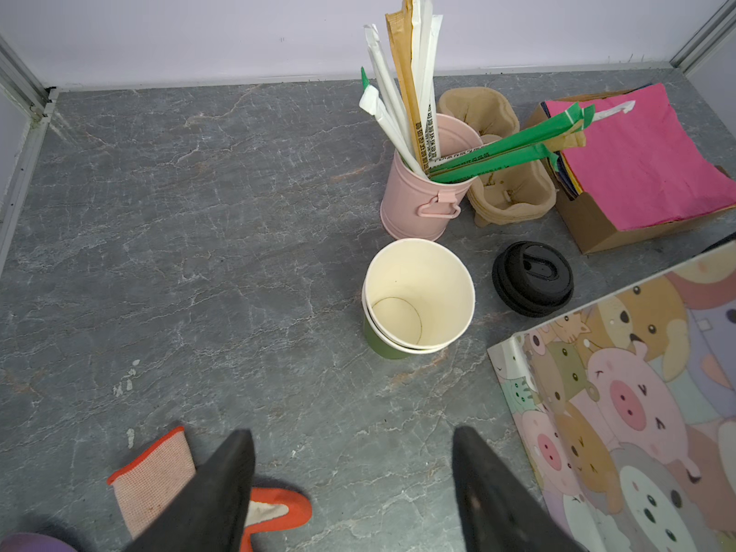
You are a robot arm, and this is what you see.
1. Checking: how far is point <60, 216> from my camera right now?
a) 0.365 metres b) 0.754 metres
a
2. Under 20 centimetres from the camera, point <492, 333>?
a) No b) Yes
a
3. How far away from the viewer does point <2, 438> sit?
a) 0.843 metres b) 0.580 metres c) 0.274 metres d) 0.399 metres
c
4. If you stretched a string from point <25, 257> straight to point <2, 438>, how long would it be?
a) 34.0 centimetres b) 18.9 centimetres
b
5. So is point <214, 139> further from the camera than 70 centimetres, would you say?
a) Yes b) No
b
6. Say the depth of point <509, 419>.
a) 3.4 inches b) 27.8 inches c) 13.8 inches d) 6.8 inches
c
